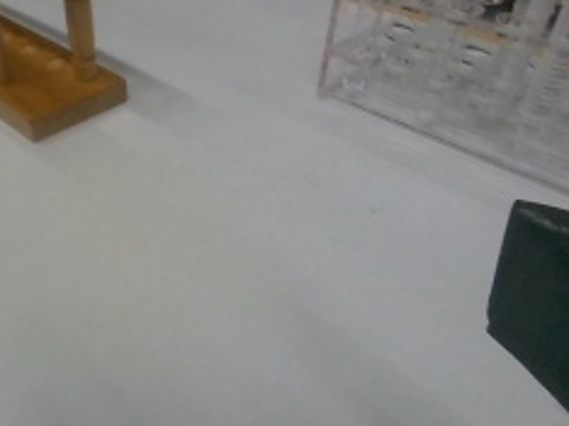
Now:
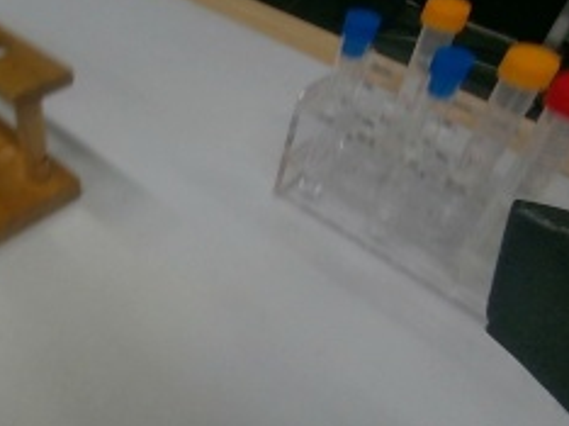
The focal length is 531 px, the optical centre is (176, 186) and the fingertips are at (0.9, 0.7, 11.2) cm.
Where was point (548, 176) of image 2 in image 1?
out of view
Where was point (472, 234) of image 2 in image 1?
[528, 103]
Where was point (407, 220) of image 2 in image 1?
[457, 96]
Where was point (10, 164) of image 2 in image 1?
[60, 70]
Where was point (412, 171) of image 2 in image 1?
[458, 45]
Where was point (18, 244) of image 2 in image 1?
[68, 135]
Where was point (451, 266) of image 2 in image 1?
[507, 141]
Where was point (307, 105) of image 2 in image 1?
out of view
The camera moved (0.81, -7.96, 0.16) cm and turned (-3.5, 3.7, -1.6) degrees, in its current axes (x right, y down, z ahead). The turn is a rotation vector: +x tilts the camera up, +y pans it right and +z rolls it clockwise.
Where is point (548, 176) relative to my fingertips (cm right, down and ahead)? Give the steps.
Same point in image 1: out of view, so can't triangulate
Depth by eye: about 22.2 cm
Right of the camera = (x - centre x) * depth / focal length = (548 - 176) * 22.2 / 531 = 15.6 cm
Down from the camera = (y - centre y) * depth / focal length = (176 - 186) * 22.2 / 531 = -0.4 cm
From the fingertips = (right, down, depth) - fingertips = (15.6, -0.4, 22.2) - (0.9, 0.7, 11.2) = (14.7, -1.1, 11.0) cm
Between the fingers? no
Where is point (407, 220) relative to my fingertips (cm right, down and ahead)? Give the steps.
Same point in image 1: (457, 96)
Lens distortion: small
With the camera's turn undone = (457, 96) rotated by (3.5, -3.7, 1.6) degrees = (420, 73)
Shift in y = 73 - 220 = -147 px
Pixels from centre = 73 - 186 = -113 px
Depth = (focal length * move down - pixels from centre * move ahead) / shift = (531 * (-7.96) - (-113) * 0.16) / (-147) = (-4226.76 - (-18.08)) / (-147) = -4208.68 / (-147) = 28.6 cm
Right of the camera = (x - centre x) * depth / focal length = (407 - 176) * 28.6 / 531 = 12.4 cm
Down from the camera = (y - centre y) * depth / focal length = (220 - 186) * 28.6 / 531 = 1.8 cm
From the fingertips = (right, down, depth) - fingertips = (12.4, 1.8, 28.6) - (0.9, 0.7, 11.2) = (11.5, 1.1, 17.4) cm
Between the fingers? no
